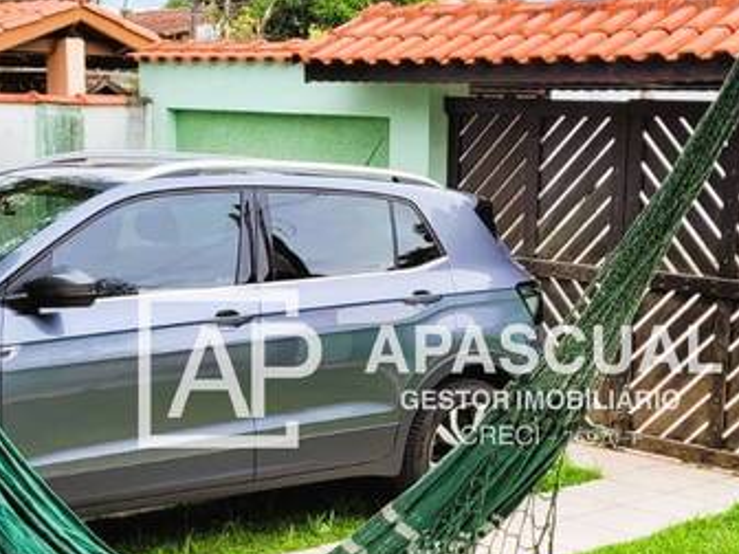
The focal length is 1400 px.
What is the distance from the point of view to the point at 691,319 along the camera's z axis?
24.4 ft

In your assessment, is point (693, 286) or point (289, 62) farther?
point (289, 62)

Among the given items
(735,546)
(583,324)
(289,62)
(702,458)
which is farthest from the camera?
(289,62)

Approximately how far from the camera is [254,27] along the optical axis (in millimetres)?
21534

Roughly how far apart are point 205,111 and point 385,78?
236cm

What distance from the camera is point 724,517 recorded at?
620 cm

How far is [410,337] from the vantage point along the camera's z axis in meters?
6.13

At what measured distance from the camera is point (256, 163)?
6053 mm

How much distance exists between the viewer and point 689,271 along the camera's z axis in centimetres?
747

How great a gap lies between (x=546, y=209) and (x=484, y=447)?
5722mm

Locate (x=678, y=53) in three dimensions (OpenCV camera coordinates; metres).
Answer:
(1.55, -1.12, 7.05)

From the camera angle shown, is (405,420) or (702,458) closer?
(405,420)

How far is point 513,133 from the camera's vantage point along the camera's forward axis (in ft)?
27.2

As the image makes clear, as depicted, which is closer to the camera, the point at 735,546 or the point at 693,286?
the point at 735,546

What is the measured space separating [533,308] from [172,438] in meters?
2.04

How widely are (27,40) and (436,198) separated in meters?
7.03

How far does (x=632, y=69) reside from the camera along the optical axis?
7309 mm

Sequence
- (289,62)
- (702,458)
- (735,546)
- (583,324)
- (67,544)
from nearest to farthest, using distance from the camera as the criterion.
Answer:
1. (583,324)
2. (67,544)
3. (735,546)
4. (702,458)
5. (289,62)

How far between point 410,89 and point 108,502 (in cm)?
412

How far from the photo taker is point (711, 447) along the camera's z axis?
737cm

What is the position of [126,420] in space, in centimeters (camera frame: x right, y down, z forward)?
(-91, 54, 528)

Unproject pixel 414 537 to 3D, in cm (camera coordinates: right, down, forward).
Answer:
(8, 47, 252)

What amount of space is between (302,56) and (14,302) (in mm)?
4227
